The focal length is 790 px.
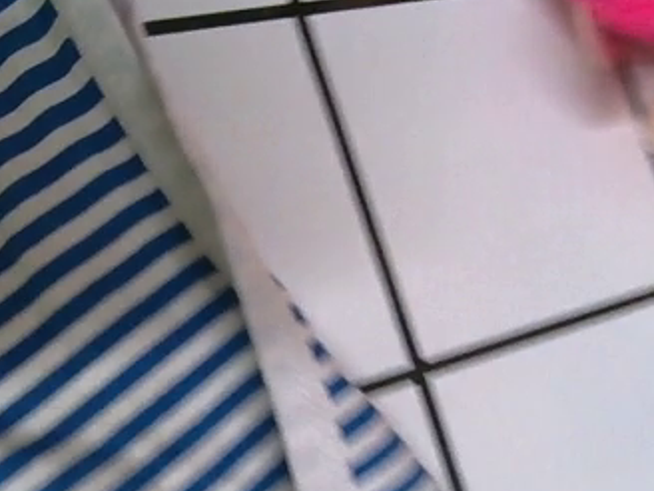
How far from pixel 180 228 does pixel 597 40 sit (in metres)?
0.14

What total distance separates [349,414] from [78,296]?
6.8 cm

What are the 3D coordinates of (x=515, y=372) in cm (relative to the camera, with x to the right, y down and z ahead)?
(4.9, 3.3, 20.6)

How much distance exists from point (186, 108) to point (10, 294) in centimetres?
6.1

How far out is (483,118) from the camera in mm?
224

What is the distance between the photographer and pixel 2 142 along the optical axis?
0.573ft

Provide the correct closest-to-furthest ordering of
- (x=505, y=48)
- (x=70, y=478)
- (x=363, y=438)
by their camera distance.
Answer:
(x=70, y=478)
(x=363, y=438)
(x=505, y=48)

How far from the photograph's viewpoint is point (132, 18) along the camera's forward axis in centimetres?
19.4

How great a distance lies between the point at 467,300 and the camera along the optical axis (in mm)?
207

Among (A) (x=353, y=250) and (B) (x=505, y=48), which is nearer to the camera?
(A) (x=353, y=250)

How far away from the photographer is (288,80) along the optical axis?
8.08 inches

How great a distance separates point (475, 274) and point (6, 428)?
121 millimetres

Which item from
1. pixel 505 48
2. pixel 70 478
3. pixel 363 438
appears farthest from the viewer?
pixel 505 48

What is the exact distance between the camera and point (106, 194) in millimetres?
180

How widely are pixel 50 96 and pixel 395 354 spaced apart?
0.10m

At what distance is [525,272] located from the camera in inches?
8.47

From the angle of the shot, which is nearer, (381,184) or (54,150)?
(54,150)

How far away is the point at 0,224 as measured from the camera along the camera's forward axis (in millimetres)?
169

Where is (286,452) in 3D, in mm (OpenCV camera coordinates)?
(-9, 48, 178)

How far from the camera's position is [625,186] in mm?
235

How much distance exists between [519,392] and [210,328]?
3.26 inches

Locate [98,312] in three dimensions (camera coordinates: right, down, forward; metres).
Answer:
(-0.050, 0.015, 0.172)

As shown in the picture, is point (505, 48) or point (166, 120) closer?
point (166, 120)
